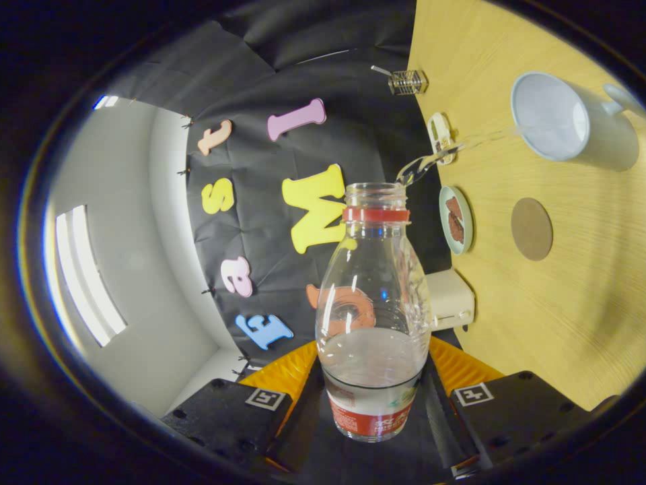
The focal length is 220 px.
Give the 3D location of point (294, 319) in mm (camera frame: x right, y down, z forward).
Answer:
(-156, 433, 1036)

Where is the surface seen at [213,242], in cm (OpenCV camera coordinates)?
(-63.5, -0.8, 116.2)

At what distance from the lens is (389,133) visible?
2.311 ft

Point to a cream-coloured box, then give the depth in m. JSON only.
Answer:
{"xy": [450, 300], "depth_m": 0.447}

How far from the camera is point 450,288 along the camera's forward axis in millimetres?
475

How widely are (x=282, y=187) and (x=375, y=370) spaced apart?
92.5 centimetres

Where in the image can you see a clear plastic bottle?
(373, 303)

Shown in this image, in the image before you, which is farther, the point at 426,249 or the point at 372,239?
the point at 426,249

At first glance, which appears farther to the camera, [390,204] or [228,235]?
[228,235]

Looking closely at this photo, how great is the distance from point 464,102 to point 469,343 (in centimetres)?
72.9

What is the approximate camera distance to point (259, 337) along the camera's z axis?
1.185 meters

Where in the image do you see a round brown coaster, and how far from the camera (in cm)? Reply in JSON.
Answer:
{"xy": [531, 228], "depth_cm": 19.1}

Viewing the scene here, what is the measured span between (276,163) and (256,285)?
2.247 feet

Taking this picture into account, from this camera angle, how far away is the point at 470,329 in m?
0.477

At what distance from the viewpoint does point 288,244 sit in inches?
37.80

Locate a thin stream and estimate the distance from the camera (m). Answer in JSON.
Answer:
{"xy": [463, 145], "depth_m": 0.373}

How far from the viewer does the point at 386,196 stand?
0.293 feet

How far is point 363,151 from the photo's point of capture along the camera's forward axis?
755 millimetres

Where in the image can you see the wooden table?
[591,303]

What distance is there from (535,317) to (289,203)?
0.912 m

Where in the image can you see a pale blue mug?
(568, 121)

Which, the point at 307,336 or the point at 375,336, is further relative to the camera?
the point at 307,336

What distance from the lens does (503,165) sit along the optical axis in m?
0.240
